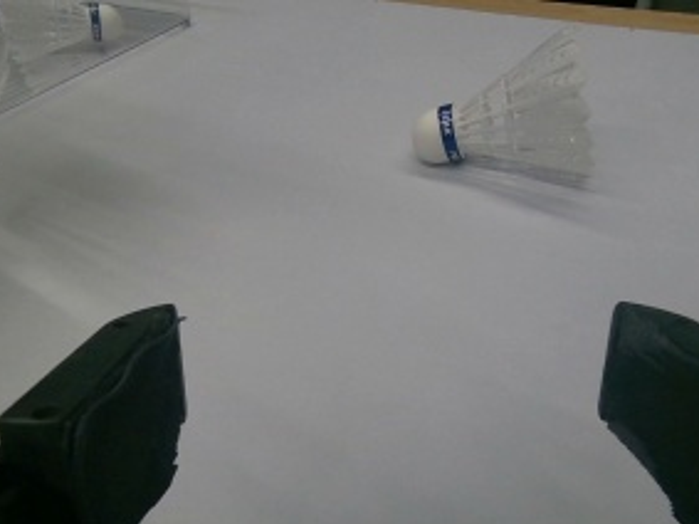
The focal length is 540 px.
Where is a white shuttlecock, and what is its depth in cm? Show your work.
Position in the image: (517, 127)
Edges: (421, 117), (583, 102)
Size in the image = √((583 − 421)² + (117 − 102)²) = 163 px
True size ≈ 6.9 cm
Distance = focal length × true size ÷ size in the image = 540 × 6.9 ÷ 163 = 22.9 cm
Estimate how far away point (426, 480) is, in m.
0.150
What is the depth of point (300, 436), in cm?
16.3
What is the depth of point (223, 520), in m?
0.147
